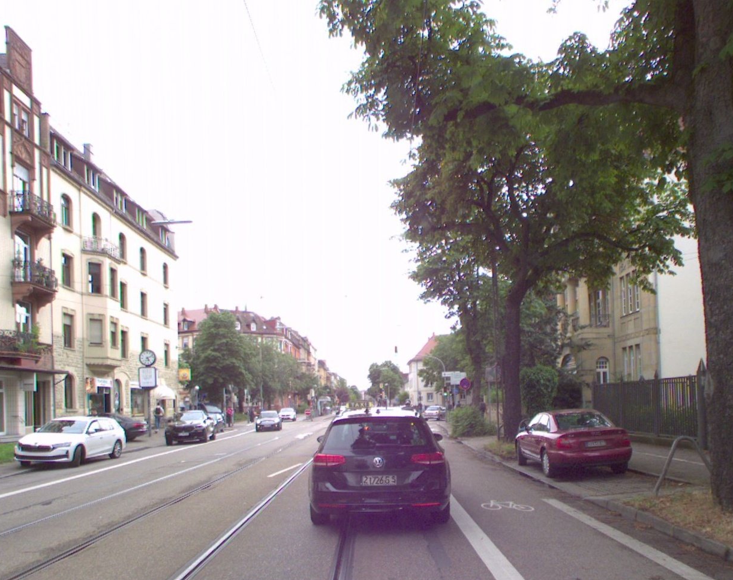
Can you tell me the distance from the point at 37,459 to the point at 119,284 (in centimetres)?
2425

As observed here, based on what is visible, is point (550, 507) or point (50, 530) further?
point (550, 507)

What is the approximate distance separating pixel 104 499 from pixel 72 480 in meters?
4.31

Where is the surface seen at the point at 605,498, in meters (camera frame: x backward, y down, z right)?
(-8.51, 3.15, 3.69)

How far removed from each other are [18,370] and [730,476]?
30.6 metres

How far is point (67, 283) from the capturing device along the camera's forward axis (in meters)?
35.0

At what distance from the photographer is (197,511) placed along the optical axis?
8013 millimetres

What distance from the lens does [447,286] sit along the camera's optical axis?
29.6 meters

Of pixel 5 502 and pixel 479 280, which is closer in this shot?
pixel 5 502

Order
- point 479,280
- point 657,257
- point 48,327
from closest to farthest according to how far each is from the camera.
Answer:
point 657,257 < point 479,280 < point 48,327

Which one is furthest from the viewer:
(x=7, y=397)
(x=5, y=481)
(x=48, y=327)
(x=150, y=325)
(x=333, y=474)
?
(x=150, y=325)

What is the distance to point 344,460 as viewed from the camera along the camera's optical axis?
6.24 meters

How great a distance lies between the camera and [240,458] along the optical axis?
17.1m

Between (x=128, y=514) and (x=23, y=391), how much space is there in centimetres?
2511

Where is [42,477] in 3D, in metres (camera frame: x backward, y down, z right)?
(-13.84, 4.57, -8.03)

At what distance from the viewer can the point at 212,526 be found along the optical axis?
23.0ft

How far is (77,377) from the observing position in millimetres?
34314

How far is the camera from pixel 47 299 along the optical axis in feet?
101

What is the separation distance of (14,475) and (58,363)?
19.2 metres

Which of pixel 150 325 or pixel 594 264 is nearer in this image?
pixel 594 264

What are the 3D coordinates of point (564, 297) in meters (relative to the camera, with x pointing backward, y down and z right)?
(-39.26, 0.65, 13.23)

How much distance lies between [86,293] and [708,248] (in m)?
35.7

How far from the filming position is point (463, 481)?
11030 millimetres
